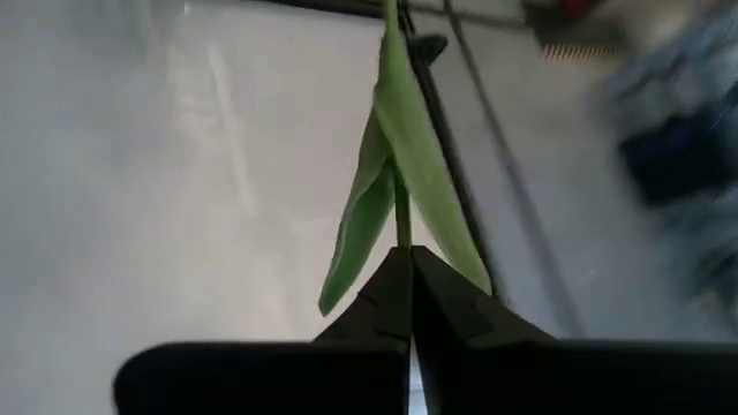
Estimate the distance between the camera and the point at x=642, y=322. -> 208 cm
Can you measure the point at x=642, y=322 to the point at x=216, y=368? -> 265 cm
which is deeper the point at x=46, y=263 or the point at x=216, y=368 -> the point at x=46, y=263
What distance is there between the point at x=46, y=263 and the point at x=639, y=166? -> 292 cm
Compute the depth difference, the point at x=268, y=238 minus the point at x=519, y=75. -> -188 cm
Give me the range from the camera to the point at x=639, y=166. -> 239 cm
